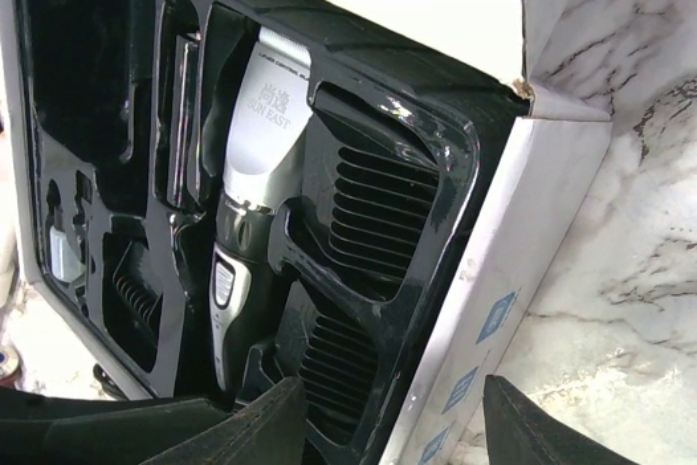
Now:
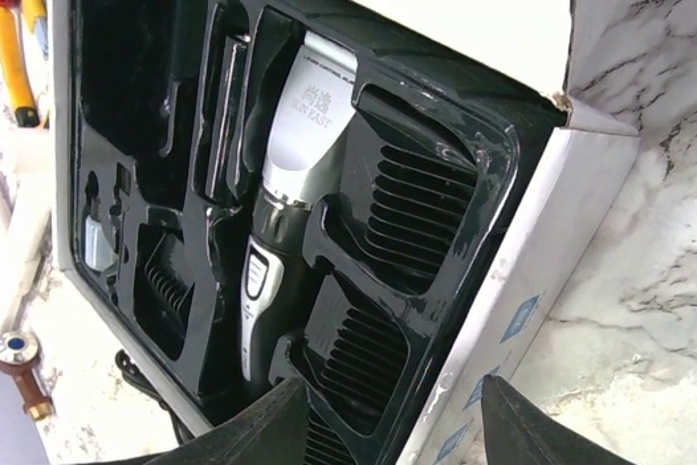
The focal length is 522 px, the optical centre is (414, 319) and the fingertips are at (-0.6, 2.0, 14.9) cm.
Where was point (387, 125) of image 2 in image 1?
[345, 124]
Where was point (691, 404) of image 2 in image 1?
[676, 397]
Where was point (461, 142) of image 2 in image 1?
[421, 140]
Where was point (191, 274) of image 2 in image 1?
[159, 284]
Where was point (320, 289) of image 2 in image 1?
[287, 296]
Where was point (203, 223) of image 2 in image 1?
[167, 230]
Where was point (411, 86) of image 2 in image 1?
[366, 83]
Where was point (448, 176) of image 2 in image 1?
[410, 177]
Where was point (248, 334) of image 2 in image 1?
[220, 344]
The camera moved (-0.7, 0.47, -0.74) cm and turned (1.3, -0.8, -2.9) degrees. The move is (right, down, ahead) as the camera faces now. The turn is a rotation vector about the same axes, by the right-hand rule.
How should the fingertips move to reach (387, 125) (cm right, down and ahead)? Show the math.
Same point in image 1: (345, 124)
Lens distortion: small
With the camera's turn undone = (345, 124) rotated by (-1.3, 0.8, 2.9) degrees = (362, 135)
Shift in x = 362 - 387 = -25 px
Pixels from centre = 362 - 414 = -52 px
Depth = (focal length * move right - pixels from centre * move ahead) / shift = (522 * (-0.7) - (-52) * (-0.74)) / (-25) = (-365.4 - 38.48) / (-25) = -403.88 / (-25) = 16.2 cm
Right of the camera = (x - centre x) * depth / focal length = (387 - 414) * 16.2 / 522 = -0.8 cm
Down from the camera = (y - centre y) * depth / focal length = (125 - 319) * 16.2 / 522 = -6.0 cm
From the fingertips = (right, down, depth) - fingertips = (-0.8, -6.0, 16.2) - (-0.6, 2.0, 14.9) = (-0.2, -8.0, 1.3) cm
Between the fingers? no
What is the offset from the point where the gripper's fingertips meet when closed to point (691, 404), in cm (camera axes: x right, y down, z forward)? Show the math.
Same point in image 1: (676, 397)
Lens distortion: small
With the camera's turn undone = (676, 397) rotated by (-1.3, 0.8, 2.9) degrees = (682, 423)
Shift in y = 423 - 404 = 19 px
Pixels from centre = 423 - 319 = 104 px
Depth = (focal length * move down - pixels from centre * move ahead) / shift = (522 * 0.47 - 104 * (-0.74)) / 19 = (245.34 - (-76.96)) / 19 = 322.3 / 19 = 17.0 cm
Right of the camera = (x - centre x) * depth / focal length = (691 - 414) * 17.0 / 522 = 9.0 cm
Down from the camera = (y - centre y) * depth / focal length = (404 - 319) * 17.0 / 522 = 2.8 cm
From the fingertips = (right, down, depth) - fingertips = (9.0, 2.8, 17.0) - (-0.6, 2.0, 14.9) = (9.6, 0.8, 2.1) cm
Between the fingers? no
